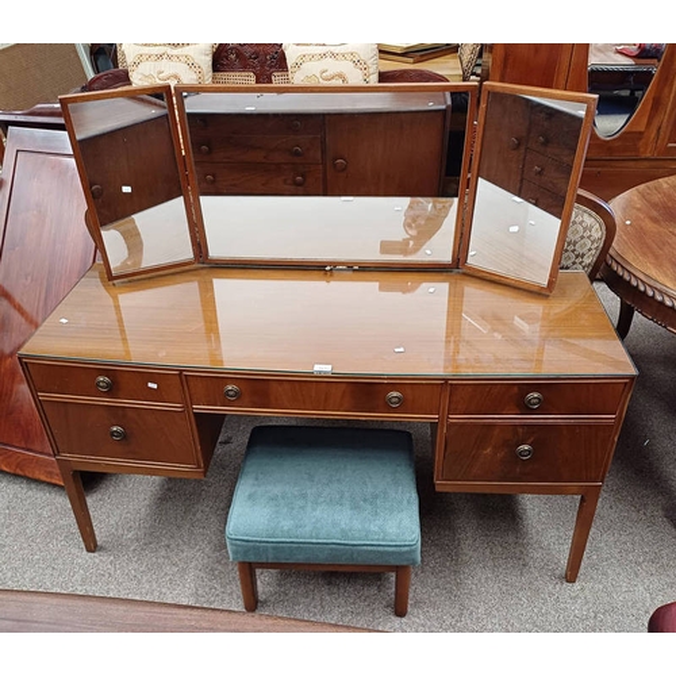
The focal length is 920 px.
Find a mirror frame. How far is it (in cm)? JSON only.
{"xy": [465, 171], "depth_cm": 230.9}
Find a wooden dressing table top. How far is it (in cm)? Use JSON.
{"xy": [334, 323], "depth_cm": 227.4}
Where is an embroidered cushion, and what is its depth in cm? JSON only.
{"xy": [333, 62], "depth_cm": 377.9}
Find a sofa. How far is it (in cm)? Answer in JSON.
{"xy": [256, 64], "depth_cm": 409.5}
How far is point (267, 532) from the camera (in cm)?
222.9
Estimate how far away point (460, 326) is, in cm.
225.5
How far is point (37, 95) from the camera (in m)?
5.158
